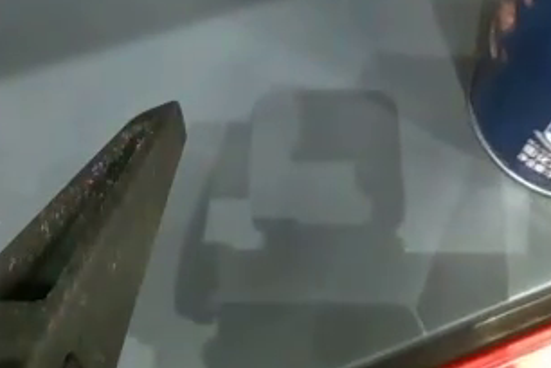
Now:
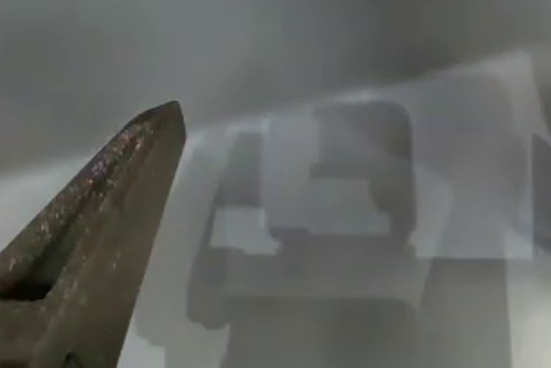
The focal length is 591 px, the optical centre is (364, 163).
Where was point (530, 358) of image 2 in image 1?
[434, 244]
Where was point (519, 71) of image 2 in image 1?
out of view
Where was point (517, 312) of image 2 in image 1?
[421, 204]
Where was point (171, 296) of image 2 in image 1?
hidden
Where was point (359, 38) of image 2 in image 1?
out of view
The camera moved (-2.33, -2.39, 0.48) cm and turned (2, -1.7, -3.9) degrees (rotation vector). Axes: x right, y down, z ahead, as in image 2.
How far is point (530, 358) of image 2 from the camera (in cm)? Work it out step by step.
Match in image 1: (434, 244)
Lens distortion: small
With the camera's turn undone = (434, 244) rotated by (-2, 1.7, 3.9) degrees = (446, 271)
Parallax in y = 271 - 358 = -87 px
Pixels from centre = 271 - 163 = 108 px
Depth = (focal length × move down - pixels from centre × move ahead) / parallax = (591 × (-2.39) - 108 × 0.48) / (-87) = (-1412.49 - 51.84) / (-87) = -1464.33 / (-87) = 16.8 cm
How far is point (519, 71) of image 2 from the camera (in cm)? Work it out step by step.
Match in image 1: out of view, so can't triangulate
Depth ≈ 20.1 cm
